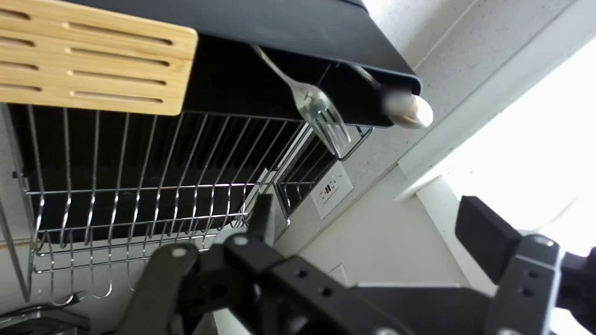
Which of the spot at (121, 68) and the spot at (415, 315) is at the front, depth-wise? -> the spot at (415, 315)
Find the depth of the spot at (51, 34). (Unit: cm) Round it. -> 16 cm
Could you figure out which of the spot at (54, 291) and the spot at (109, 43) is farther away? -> the spot at (54, 291)
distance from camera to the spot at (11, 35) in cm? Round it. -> 15 cm
